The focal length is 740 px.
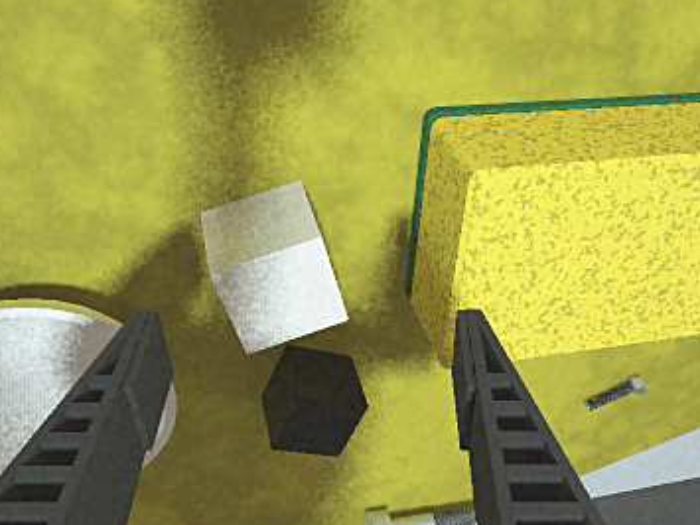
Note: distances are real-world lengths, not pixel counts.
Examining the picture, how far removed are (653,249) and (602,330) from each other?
31 mm

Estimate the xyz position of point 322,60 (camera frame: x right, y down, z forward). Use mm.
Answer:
(-7, -54, 201)

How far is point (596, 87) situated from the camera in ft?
0.740

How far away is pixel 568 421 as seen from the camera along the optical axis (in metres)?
0.320

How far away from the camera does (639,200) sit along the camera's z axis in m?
0.201

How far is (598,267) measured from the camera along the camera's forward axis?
21.2 cm

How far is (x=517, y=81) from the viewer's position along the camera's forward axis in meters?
0.218

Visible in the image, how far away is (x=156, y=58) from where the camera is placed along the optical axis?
0.191 meters

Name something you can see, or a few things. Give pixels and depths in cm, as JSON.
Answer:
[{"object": "sponge", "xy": [598, 218], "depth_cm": 20.1}, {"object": "bolt", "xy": [618, 393], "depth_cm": 30.8}, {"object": "block", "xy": [312, 401], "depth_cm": 23.9}, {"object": "cube", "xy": [271, 267], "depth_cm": 19.7}]

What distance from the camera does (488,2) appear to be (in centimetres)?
20.2

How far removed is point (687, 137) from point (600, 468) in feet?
0.645

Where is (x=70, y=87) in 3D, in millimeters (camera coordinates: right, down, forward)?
(-70, -44, 190)

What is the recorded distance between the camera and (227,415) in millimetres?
269
